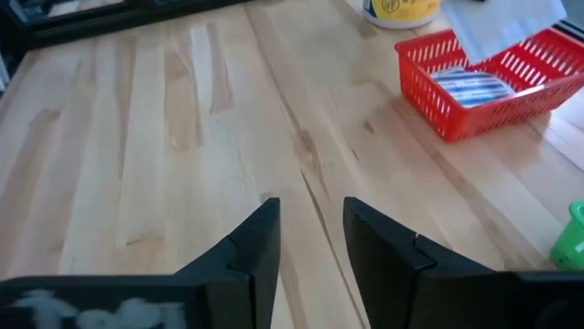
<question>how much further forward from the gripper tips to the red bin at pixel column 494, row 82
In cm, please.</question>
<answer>~23.6 cm.</answer>
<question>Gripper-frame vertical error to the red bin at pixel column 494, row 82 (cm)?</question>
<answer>Up 2.6 cm.</answer>
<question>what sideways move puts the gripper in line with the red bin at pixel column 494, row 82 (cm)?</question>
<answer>Right 21.1 cm.</answer>
